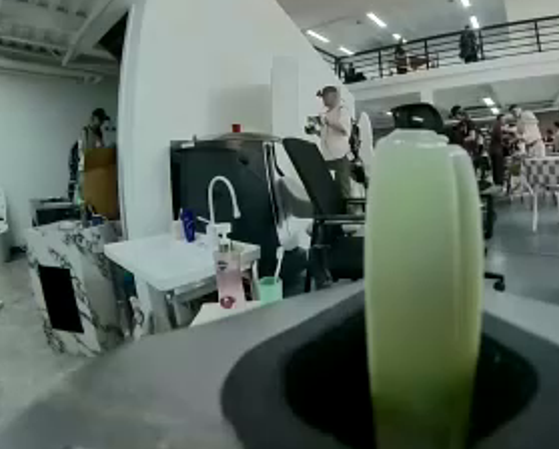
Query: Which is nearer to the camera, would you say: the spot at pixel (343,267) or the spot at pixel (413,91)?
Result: The spot at pixel (343,267)
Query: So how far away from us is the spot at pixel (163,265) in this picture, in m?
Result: About 1.32 meters
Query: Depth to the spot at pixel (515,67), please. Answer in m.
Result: About 3.83 meters
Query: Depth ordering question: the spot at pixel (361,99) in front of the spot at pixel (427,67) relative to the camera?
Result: No
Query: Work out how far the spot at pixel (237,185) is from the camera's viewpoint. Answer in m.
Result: About 1.85 meters
